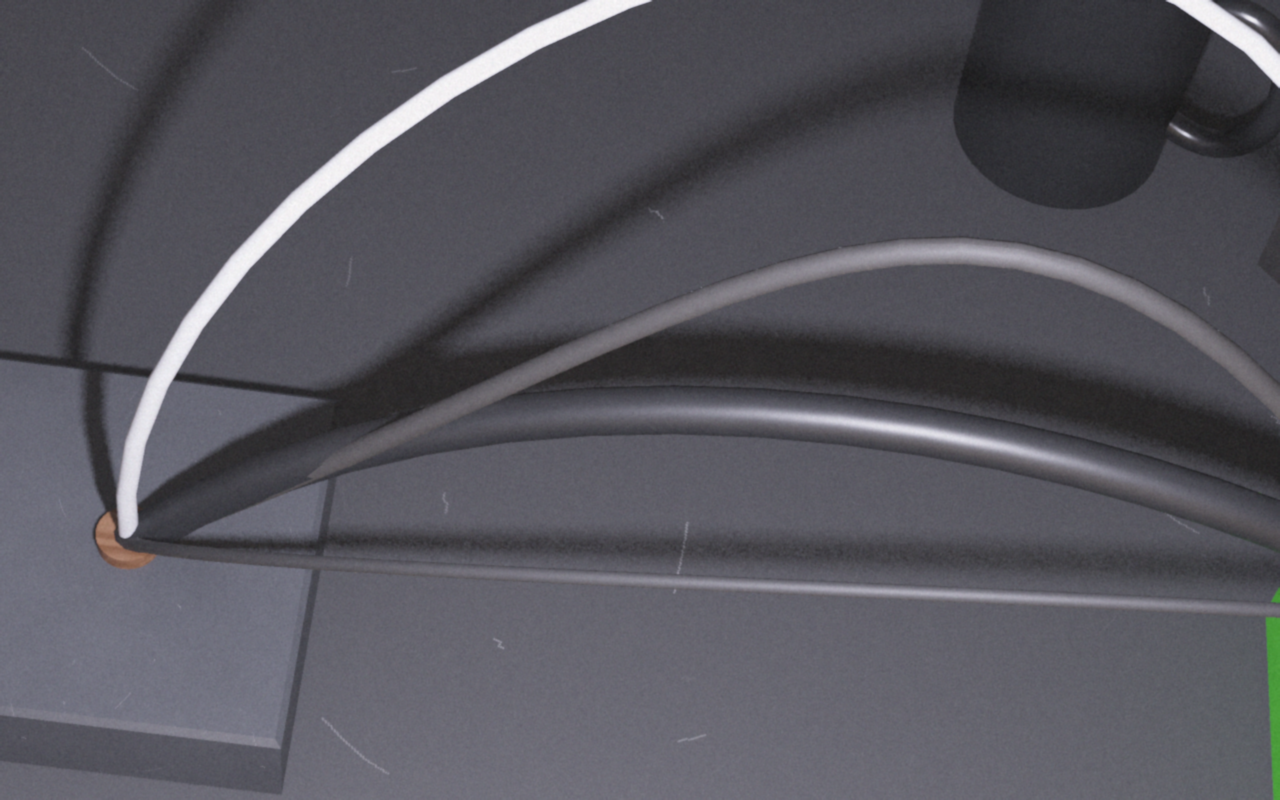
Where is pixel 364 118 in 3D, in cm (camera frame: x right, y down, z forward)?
(-9.6, -9.8, 101.1)

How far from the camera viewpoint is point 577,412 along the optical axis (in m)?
0.781

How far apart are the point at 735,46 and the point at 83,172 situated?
237 millimetres

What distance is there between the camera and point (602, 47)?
1.040m

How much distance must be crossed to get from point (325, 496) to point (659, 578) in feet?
0.620

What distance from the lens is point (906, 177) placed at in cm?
102.0

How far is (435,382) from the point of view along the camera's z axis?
0.952 meters

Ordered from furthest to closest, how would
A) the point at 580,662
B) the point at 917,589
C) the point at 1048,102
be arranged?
1. the point at 1048,102
2. the point at 580,662
3. the point at 917,589

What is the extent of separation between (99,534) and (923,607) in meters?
0.259

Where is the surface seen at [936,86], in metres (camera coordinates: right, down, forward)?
(0.107, -0.113, 1.045)

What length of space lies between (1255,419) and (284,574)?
0.335 meters

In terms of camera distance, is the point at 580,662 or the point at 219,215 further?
the point at 219,215

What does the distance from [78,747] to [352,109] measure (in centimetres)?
27.0

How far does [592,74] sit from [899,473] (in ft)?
0.630

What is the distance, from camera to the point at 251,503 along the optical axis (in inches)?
32.91

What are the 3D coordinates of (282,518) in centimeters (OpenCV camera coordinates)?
(-10.8, 3.6, 87.8)

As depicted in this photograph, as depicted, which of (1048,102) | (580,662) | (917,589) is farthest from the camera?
(1048,102)

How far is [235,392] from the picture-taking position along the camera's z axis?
902 millimetres

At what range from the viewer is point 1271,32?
3.121 feet

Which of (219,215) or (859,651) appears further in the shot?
(219,215)

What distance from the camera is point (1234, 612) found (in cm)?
71.7

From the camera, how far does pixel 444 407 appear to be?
30.79 inches
